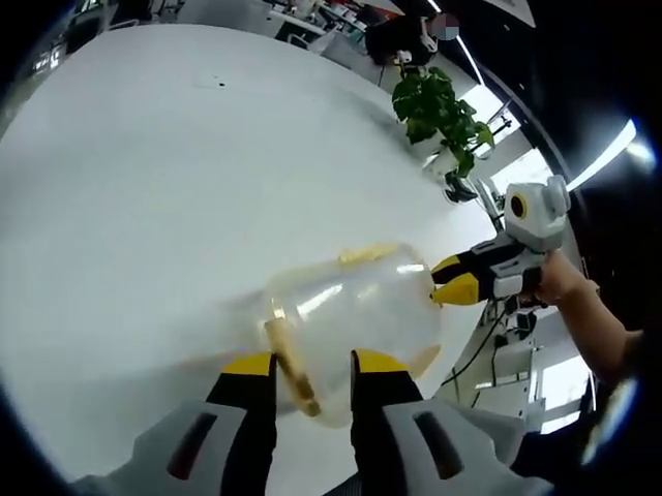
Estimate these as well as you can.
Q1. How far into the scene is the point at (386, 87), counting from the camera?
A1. The camera's distance to the point at (386, 87) comes out to 108.3cm.

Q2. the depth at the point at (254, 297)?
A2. The distance between the lens and the point at (254, 297) is 18.3cm.

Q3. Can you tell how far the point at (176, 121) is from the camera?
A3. Relative to the camera, the point at (176, 121) sits at a depth of 19.7cm.

